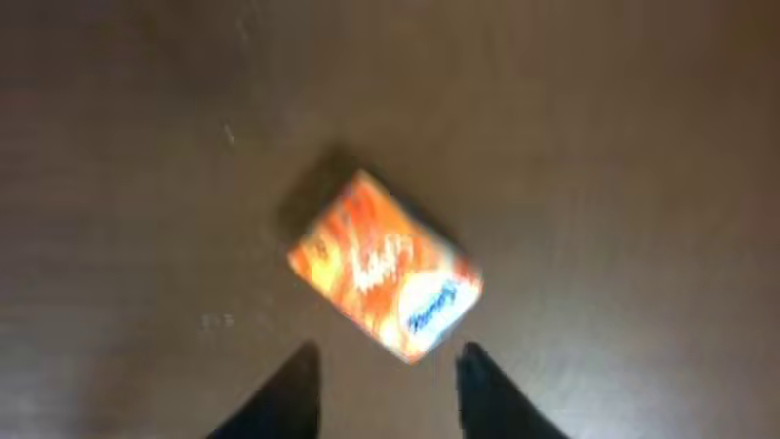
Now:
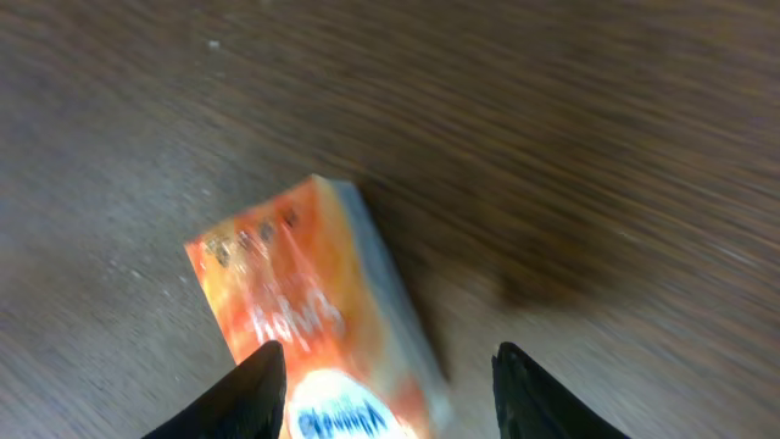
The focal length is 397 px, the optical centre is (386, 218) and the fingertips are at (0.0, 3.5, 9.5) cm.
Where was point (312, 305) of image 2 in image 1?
[389, 251]
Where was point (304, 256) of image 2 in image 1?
[374, 223]
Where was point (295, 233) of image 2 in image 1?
[363, 212]
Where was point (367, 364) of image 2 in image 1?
[434, 262]
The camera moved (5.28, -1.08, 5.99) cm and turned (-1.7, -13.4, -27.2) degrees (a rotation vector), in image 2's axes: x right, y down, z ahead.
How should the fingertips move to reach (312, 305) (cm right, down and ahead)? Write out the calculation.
Match in image 1: (389, 251)
Lens distortion: small
Corrected for the turn = (389, 251) rotated by (1.7, 13.4, 27.2) degrees = (467, 260)
Shift in x = 467 − 312 = 155 px
Pixels from centre = 467 − 386 = 81 px
Depth = (focal length × move right − pixels from centre × move ahead) / shift = (397 × 5.28 − 81 × 5.99) / 155 = (2096.16 − 485.19) / 155 = 1610.97 / 155 = 10.4 cm
Right of the camera = (x − centre x) × depth / focal length = (312 − 386) × 10.4 / 397 = -1.9 cm
Down from the camera = (y − centre y) × depth / focal length = (305 − 218) × 10.4 / 397 = 2.3 cm
Offset = (right, down, depth) − fingertips = (-1.9, 2.3, 10.4) − (0.0, 3.5, 9.5) = (-1.9, -1.2, 0.9) cm
Would the fingertips close on that exact spot? maybe
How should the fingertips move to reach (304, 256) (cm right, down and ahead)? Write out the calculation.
Match in image 1: (374, 223)
Lens distortion: small
Corrected for the turn = (374, 223) rotated by (1.7, 13.4, 27.2) degrees = (466, 227)
Shift in x = 466 − 304 = 162 px
Pixels from centre = 466 − 386 = 80 px
Depth = (focal length × move right − pixels from centre × move ahead) / shift = (397 × 5.28 − 80 × 5.99) / 162 = (2096.16 − 479.2) / 162 = 1616.96 / 162 = 10.0 cm
Right of the camera = (x − centre x) × depth / focal length = (304 − 386) × 10.0 / 397 = -2.1 cm
Down from the camera = (y − centre y) × depth / focal length = (256 − 218) × 10.0 / 397 = 1.0 cm
Offset = (right, down, depth) − fingertips = (-2.1, 1.0, 10.0) − (0.0, 3.5, 9.5) = (-2.1, -2.5, 0.5) cm
Would the fingertips close on that exact spot? no
